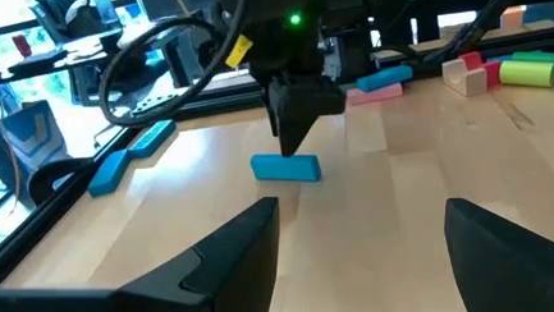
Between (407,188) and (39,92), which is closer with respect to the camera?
(407,188)

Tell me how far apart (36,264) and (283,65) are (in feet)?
1.025

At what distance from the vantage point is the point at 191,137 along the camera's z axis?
0.604 metres

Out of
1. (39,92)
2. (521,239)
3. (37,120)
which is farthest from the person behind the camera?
(39,92)

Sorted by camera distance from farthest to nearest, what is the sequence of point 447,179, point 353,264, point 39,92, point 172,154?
point 39,92 > point 172,154 > point 447,179 > point 353,264

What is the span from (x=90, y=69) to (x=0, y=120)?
1.899 ft

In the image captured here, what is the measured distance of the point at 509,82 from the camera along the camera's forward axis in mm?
494

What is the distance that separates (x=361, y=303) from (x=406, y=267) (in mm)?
44

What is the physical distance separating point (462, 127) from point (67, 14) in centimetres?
273.4

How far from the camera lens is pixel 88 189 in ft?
1.696

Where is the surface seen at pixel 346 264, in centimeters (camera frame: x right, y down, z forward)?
(5.3, 8.3, 31.5)

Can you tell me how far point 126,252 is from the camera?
0.404 m

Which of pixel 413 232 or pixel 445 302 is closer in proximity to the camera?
pixel 445 302

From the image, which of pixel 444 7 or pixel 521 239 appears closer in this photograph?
pixel 521 239

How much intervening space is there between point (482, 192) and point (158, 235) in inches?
11.95

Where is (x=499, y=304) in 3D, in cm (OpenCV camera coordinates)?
(4.3, 2.9, 7.6)

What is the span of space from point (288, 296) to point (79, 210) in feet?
1.008

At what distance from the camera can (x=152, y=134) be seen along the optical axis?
0.611 metres

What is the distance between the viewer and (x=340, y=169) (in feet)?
1.418

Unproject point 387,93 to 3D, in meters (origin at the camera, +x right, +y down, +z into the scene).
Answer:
(0.150, -0.085, 0.552)

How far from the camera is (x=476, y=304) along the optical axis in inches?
3.37

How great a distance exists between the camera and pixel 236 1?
277mm

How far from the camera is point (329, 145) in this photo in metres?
0.483
